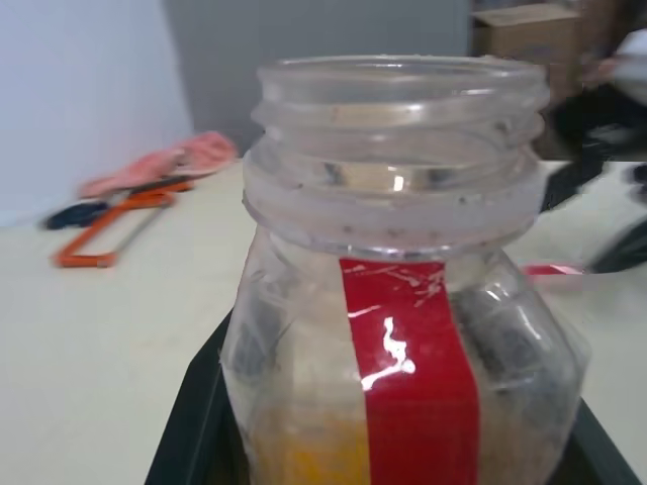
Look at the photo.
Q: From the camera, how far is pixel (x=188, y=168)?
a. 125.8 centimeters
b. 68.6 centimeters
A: b. 68.6 centimeters
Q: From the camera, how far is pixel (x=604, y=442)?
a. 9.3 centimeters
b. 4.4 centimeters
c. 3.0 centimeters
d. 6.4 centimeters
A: d. 6.4 centimeters
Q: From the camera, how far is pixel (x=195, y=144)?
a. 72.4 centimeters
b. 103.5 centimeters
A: a. 72.4 centimeters
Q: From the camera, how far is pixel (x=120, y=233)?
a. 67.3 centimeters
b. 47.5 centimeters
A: b. 47.5 centimeters
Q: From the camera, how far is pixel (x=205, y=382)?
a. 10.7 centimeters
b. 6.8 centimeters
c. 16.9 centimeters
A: b. 6.8 centimeters
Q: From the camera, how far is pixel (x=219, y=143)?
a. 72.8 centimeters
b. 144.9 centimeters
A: a. 72.8 centimeters
